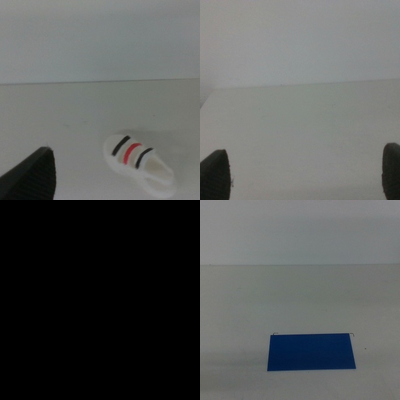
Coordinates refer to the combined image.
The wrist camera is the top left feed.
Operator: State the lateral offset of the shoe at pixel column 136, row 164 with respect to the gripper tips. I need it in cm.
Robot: right: 1.3
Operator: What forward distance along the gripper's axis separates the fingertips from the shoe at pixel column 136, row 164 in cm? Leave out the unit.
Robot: 23.7
